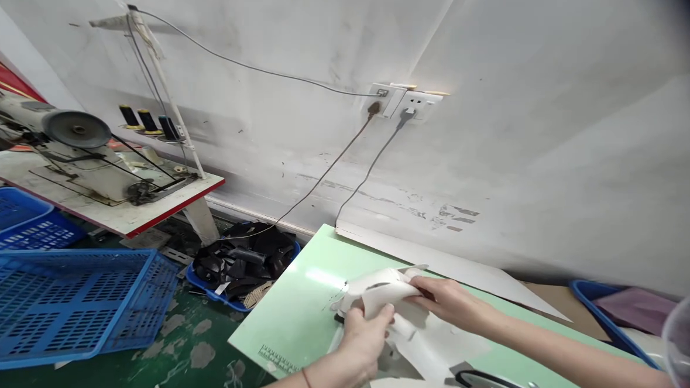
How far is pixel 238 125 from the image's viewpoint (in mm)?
663

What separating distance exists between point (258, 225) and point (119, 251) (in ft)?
2.592

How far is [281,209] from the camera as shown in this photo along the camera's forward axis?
1.068 metres

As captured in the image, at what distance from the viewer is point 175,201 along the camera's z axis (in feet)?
2.073

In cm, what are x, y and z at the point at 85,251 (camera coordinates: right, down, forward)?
(-133.9, 40.4, 64.2)

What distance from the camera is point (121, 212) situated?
19.87 inches

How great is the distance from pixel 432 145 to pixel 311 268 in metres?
0.639

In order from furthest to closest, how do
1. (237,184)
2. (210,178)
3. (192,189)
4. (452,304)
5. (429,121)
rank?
1. (237,184)
2. (210,178)
3. (192,189)
4. (429,121)
5. (452,304)

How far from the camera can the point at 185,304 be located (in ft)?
2.941

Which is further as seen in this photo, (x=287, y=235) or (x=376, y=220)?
(x=287, y=235)

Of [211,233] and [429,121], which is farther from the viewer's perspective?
[211,233]

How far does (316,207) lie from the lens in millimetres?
991

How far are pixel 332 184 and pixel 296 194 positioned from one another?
0.219 metres

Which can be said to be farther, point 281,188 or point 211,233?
point 211,233

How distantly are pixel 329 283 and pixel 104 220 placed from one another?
84.9 cm

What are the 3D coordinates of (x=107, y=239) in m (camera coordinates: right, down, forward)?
(-1.923, 0.506, 1.059)

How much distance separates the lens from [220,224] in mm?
1373

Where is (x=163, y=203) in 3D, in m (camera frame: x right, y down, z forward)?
(-0.748, 0.053, 0.604)

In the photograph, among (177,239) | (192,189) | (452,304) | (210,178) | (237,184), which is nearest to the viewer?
(452,304)

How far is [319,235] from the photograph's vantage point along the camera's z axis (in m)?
0.719

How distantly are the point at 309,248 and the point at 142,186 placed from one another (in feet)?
2.550

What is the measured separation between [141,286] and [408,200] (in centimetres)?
131.8

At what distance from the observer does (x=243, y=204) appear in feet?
3.748
